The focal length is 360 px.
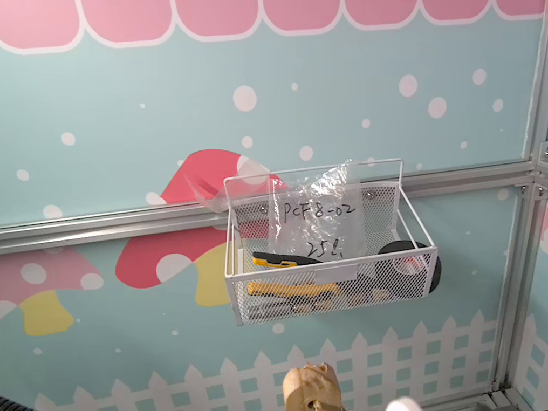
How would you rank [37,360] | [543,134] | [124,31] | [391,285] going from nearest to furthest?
[391,285] < [124,31] < [543,134] < [37,360]

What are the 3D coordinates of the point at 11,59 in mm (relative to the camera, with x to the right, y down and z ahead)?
(-299, -155, 479)

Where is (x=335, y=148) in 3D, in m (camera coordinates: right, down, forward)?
(0.092, -0.077, 0.528)

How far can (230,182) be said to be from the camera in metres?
0.495

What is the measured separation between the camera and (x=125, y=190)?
53.1 centimetres

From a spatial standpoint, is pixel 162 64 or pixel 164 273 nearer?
pixel 162 64

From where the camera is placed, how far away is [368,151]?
53.2cm

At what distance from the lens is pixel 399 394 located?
0.687 m

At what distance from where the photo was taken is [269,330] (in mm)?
618

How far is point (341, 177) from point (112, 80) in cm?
30.4

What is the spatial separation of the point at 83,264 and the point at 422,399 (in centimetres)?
66.5

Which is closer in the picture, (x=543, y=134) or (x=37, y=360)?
(x=543, y=134)

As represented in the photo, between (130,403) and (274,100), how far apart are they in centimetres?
53.3

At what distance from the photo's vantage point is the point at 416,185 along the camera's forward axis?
0.536 meters

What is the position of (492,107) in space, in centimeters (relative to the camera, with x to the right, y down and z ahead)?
(33.5, -13.9, 52.2)

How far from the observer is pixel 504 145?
1.770ft

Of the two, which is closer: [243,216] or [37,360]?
[243,216]

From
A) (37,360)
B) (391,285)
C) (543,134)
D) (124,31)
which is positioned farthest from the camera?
(37,360)

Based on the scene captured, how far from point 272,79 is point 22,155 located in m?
0.329

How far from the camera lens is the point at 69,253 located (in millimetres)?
553

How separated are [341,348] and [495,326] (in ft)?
1.031

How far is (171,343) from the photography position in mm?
610

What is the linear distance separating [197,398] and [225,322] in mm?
159
